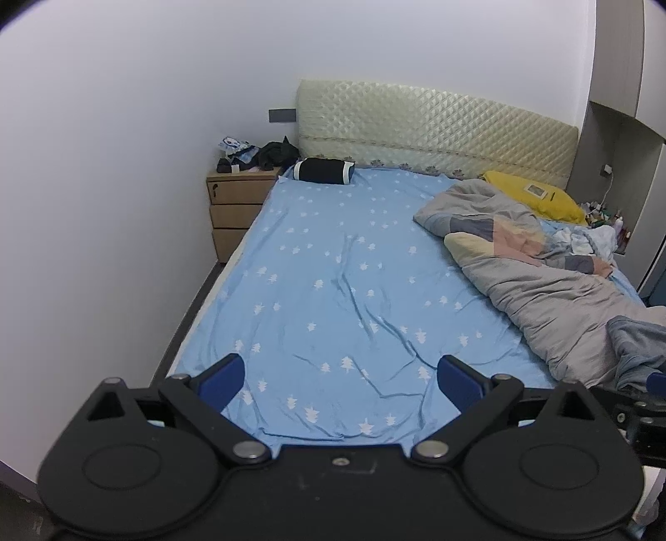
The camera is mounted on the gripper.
Ranking the spot at pixel (265, 427) and the quilted headboard @ (437, 129) by depth, the farther comes out as the quilted headboard @ (437, 129).
From the yellow pillow @ (532, 197) to the wooden bedside chest @ (237, 207) it is 1.6 meters.
The wooden bedside chest @ (237, 207) is at a depth of 1.6 meters.
The black bolster @ (322, 170) sits 1.5 meters from the camera.
